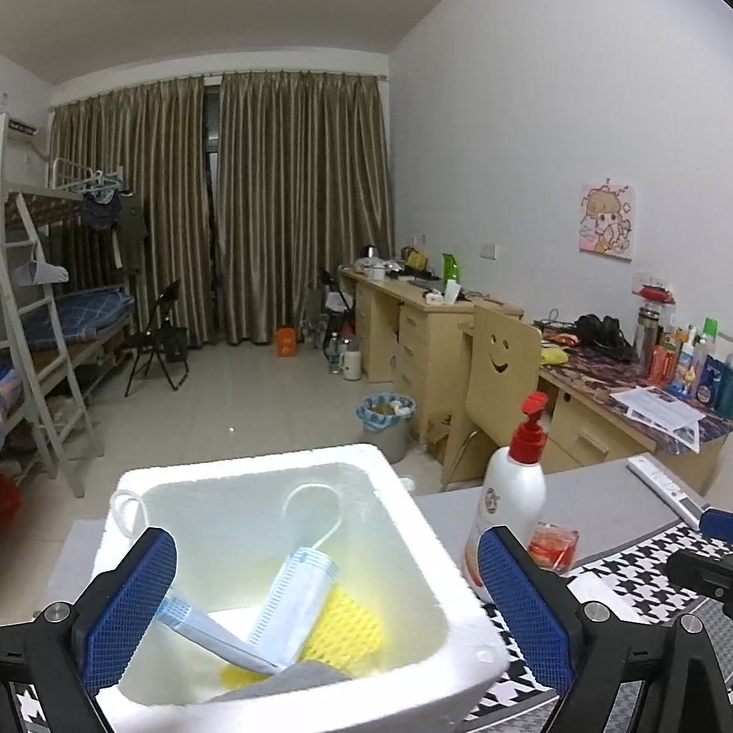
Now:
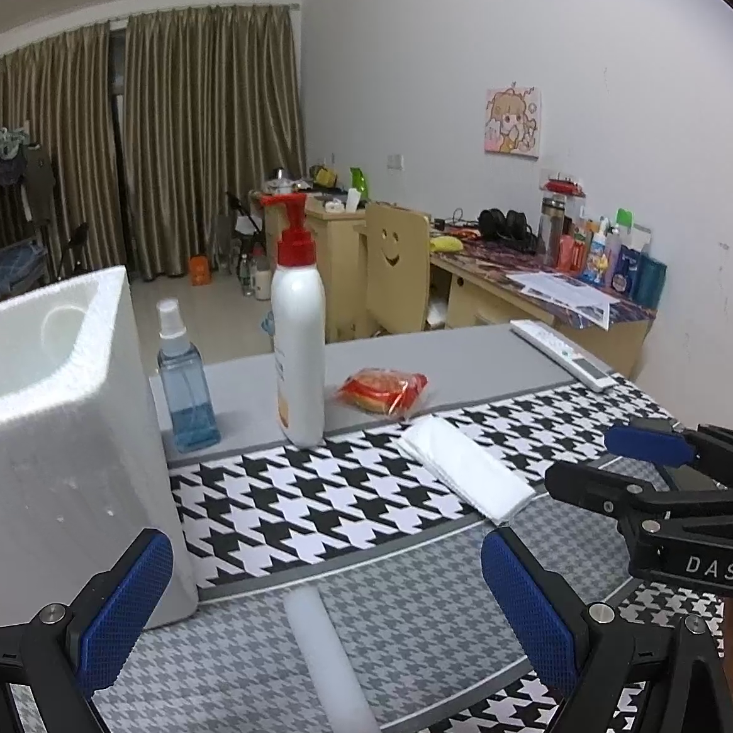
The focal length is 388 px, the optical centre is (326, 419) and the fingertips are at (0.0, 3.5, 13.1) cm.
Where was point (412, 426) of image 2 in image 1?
[574, 581]
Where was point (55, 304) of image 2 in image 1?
[301, 480]
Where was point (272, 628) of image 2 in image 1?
out of view
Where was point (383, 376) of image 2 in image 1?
[547, 533]
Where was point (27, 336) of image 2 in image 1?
[262, 506]
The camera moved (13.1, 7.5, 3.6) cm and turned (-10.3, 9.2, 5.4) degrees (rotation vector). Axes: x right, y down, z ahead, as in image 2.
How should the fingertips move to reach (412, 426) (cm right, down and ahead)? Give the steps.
Match in image 1: (574, 581)
Lens distortion: too large to triangulate
Depth by eye ≈ 32.9 cm
Right of the camera = (x - centre x) * depth / focal length = (412 - 326) * 32.9 / 388 = 7.3 cm
Down from the camera = (y - centre y) * depth / focal length = (426 - 419) * 32.9 / 388 = 0.6 cm
From the fingertips = (right, down, depth) - fingertips = (7.3, 0.6, 32.9) - (0.0, 3.5, 13.1) = (7.3, -2.9, 19.8) cm
Between the fingers? no
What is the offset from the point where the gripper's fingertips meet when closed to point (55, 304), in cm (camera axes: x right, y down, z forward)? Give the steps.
Match in image 1: (301, 480)
Lens distortion: too large to triangulate
Depth by eye ≈ 20.8 cm
Right of the camera ≈ -18.4 cm
Down from the camera ≈ -7.8 cm
From the fingertips = (right, down, depth) - fingertips = (-18.4, -7.8, 20.8) - (0.0, 3.5, 13.1) = (-18.4, -11.3, 7.7) cm
Between the fingers? no
